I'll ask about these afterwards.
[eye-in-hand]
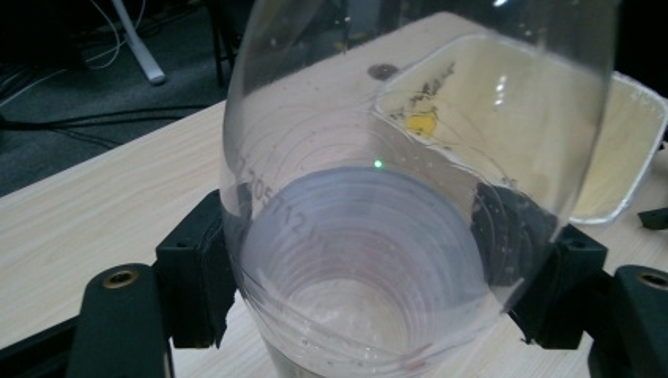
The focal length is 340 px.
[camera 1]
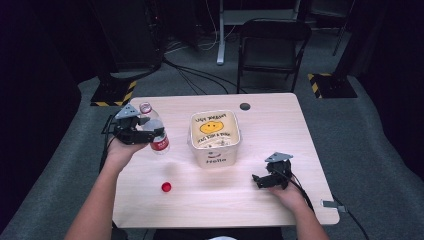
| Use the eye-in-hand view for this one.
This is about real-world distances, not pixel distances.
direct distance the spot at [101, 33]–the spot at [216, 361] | 216 cm |
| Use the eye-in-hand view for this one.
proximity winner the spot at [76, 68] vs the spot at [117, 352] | the spot at [117, 352] |
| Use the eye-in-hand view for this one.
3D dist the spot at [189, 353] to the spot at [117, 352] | 25 cm |
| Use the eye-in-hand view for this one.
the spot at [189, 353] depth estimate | 26 cm |
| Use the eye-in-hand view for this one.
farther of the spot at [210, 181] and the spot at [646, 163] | the spot at [210, 181] |
